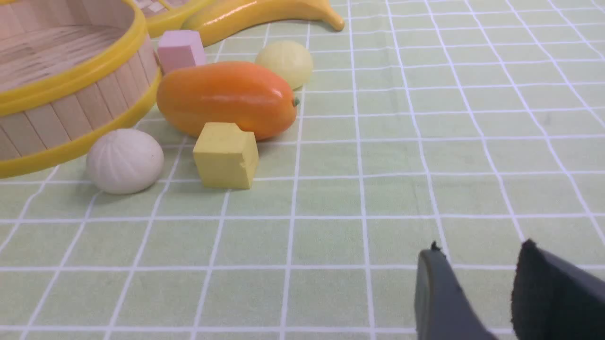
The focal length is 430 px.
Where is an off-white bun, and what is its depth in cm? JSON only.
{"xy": [125, 160], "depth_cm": 29.7}
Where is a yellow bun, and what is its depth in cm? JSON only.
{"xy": [285, 63], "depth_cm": 38.6}
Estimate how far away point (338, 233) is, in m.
0.279
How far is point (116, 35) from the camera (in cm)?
44.8
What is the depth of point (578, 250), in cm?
25.9
